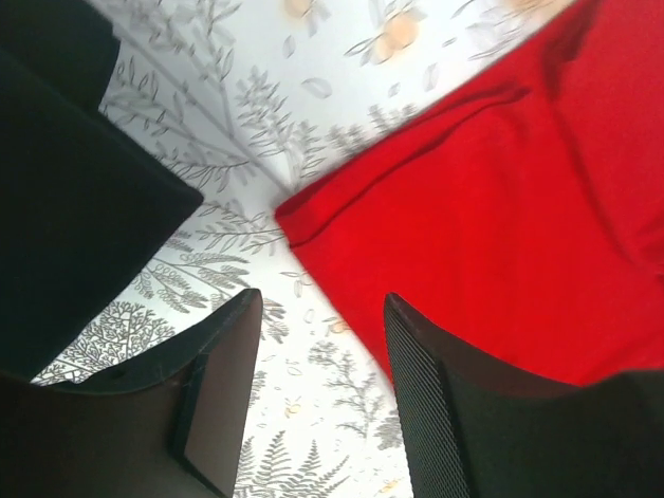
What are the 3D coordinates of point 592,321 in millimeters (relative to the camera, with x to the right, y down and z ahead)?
(211, 59, 337)

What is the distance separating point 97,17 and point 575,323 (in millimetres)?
353

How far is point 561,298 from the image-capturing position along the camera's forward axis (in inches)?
11.66

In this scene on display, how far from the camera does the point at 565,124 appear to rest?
21.1 cm

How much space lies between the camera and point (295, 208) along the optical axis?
17.9 centimetres

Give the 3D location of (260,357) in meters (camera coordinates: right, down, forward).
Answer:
(-0.037, 0.057, 0.216)

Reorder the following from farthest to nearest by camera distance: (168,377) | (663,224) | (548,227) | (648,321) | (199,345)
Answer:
(648,321) > (663,224) > (548,227) > (199,345) > (168,377)

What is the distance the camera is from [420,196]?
0.200m

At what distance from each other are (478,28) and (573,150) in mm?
95

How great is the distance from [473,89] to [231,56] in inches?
4.18

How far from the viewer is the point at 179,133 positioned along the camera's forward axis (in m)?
0.146

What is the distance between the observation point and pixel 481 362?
0.280ft

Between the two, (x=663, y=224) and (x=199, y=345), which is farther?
(x=663, y=224)

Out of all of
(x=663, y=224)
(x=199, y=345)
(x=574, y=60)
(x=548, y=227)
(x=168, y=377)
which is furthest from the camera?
(x=663, y=224)

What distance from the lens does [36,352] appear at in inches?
4.40

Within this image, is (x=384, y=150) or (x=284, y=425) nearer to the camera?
(x=384, y=150)

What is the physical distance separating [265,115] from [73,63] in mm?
72

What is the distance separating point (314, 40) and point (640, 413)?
148 mm

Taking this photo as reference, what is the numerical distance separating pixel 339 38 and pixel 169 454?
143mm

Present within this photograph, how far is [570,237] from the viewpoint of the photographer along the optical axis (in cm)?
26.2

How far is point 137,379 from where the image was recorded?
0.071 metres

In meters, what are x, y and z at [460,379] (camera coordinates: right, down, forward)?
(0.023, 0.023, 0.073)

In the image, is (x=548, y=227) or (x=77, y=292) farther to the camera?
(x=548, y=227)
